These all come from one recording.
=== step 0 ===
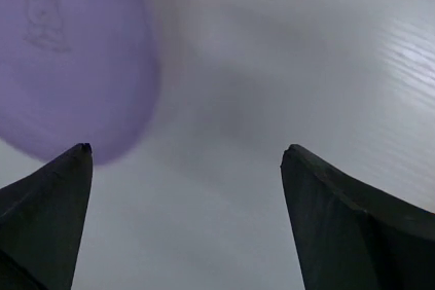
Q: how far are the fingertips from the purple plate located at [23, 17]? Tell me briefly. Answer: About 16.9 centimeters from the purple plate located at [23, 17].
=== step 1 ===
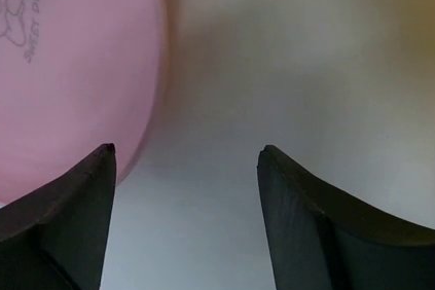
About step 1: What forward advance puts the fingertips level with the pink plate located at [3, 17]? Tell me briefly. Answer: 7.0 centimeters more.
